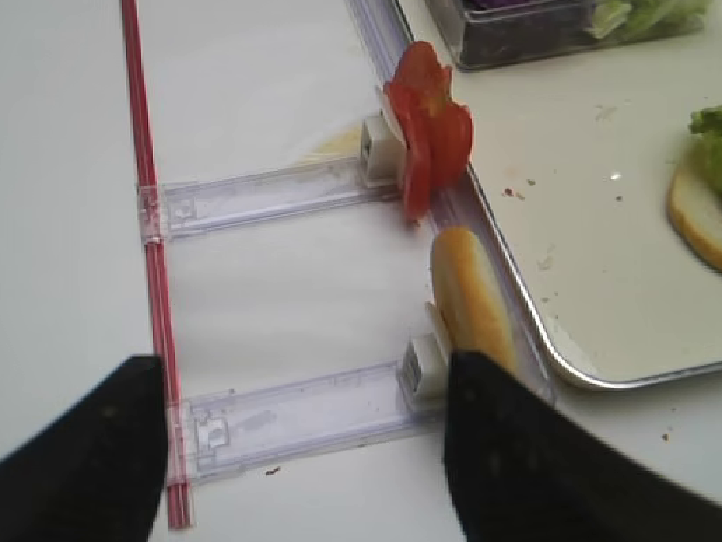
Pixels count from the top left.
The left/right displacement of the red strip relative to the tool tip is 8 centimetres to the left.
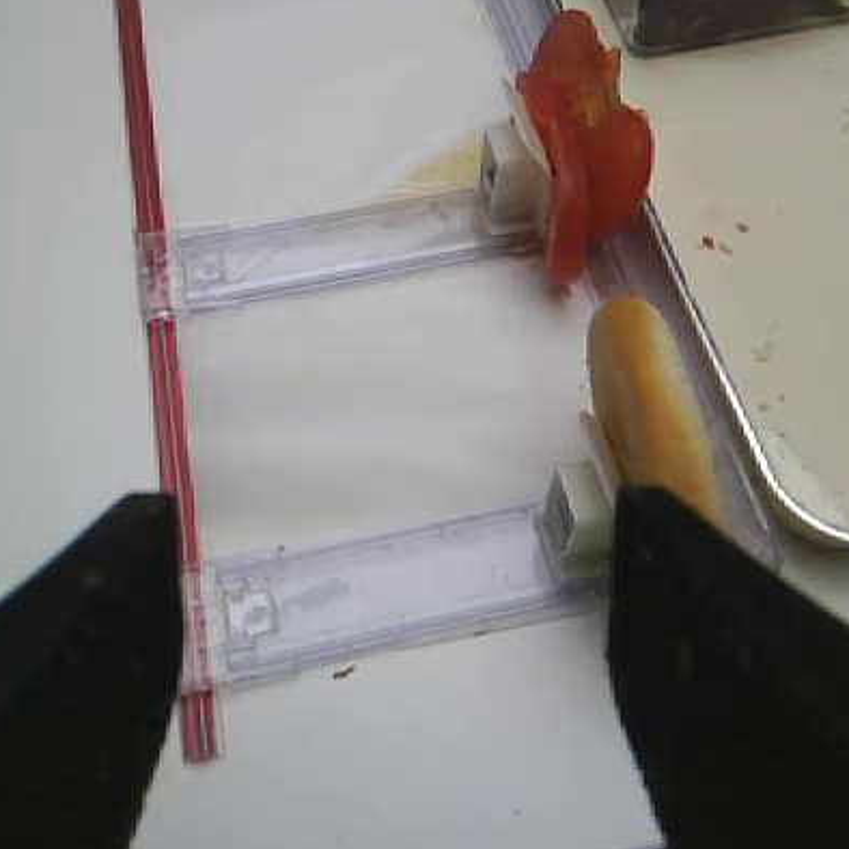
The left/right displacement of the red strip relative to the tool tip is 8 centimetres to the left.
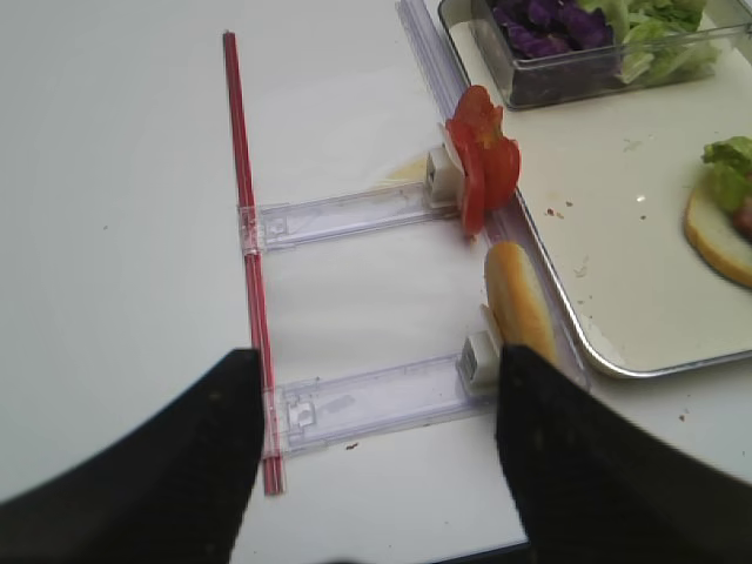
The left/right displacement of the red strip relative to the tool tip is 8 centimetres to the left.
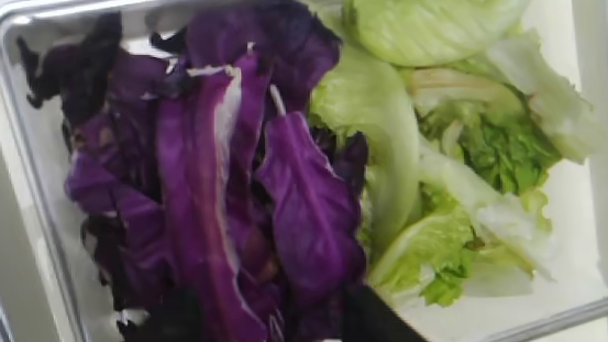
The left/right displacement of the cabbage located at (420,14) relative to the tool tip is 5 centimetres to the right.
